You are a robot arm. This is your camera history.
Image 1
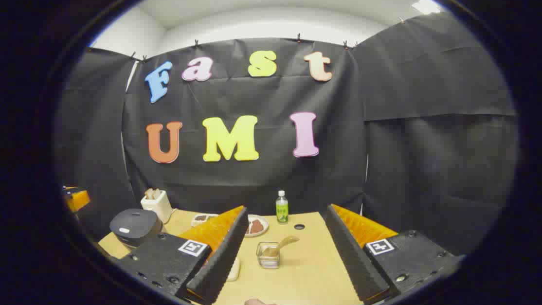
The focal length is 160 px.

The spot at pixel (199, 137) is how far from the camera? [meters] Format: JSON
{"value_m": 0.922}

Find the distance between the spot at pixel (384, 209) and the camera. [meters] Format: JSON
{"value_m": 0.783}

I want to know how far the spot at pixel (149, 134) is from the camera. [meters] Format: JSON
{"value_m": 0.867}

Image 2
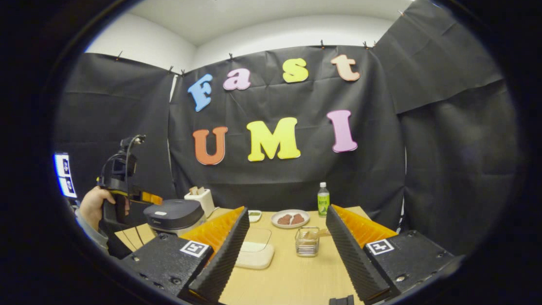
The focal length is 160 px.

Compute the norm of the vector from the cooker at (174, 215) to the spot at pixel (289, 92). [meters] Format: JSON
{"value_m": 1.056}

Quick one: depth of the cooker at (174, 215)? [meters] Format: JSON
{"value_m": 0.410}

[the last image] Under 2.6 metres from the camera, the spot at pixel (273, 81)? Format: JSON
{"value": true}

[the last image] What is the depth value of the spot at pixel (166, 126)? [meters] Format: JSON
{"value_m": 1.145}

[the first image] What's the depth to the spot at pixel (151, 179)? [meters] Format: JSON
{"value_m": 0.872}

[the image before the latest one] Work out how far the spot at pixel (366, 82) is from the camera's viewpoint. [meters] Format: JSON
{"value_m": 0.872}

